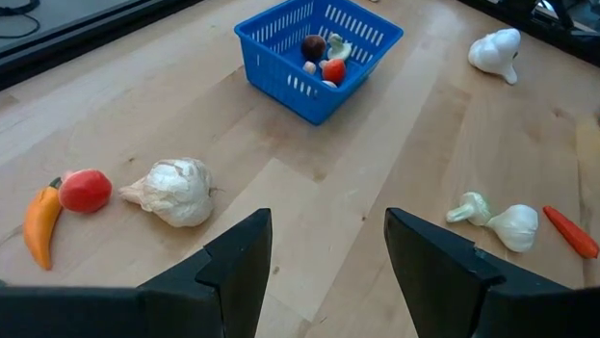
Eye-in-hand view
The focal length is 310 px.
Question: Depth reading at pixel column 360, row 14? Round it. Write numbers in words.
Answer: thirty-five centimetres

Question: Distance of the garlic bulb at column 177, row 190 from the lens? Round it. Write numbers in words.
Answer: nineteen centimetres

Question: Which is closer to where the photo was taken from, pixel column 411, row 268 or pixel column 502, row 74?
Answer: pixel column 411, row 268

Question: Compare the depth of the orange pepper at column 39, row 223 and pixel column 113, row 145. Which is farther?
Answer: pixel column 113, row 145

